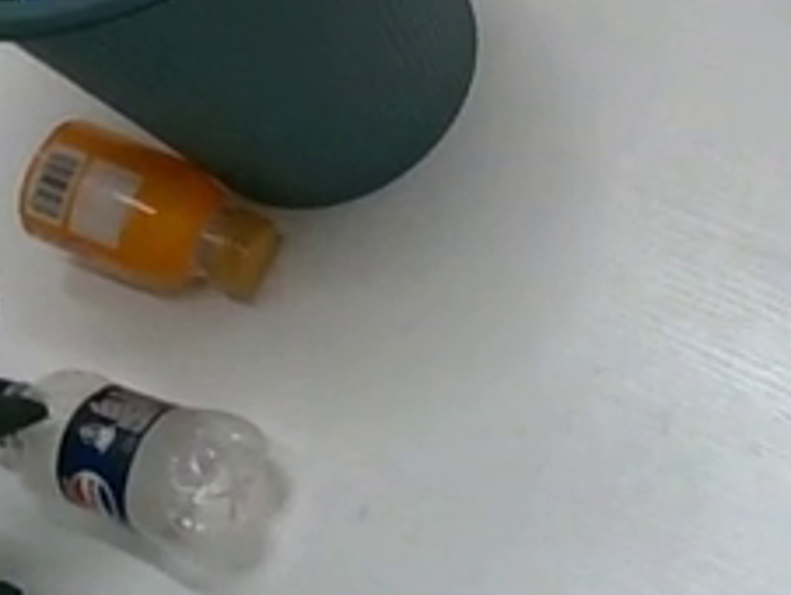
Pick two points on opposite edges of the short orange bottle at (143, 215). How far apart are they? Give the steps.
Physical size ≈ 12.5 cm
Opposite edges: (32, 160), (264, 276)
Size in the image = √((264 − 32)² + (276 − 160)²) = 259 px
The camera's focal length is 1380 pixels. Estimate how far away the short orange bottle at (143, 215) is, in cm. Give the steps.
Depth = focal length × physical size ÷ size in the image = 1380 × 12.5 ÷ 259 = 66.6 cm
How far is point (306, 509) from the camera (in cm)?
62.2
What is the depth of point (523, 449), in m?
0.605
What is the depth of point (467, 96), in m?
0.695
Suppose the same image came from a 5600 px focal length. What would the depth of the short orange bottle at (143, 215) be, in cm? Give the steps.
Depth = focal length × physical size ÷ size in the image = 5600 × 12.5 ÷ 259 = 270.3 cm
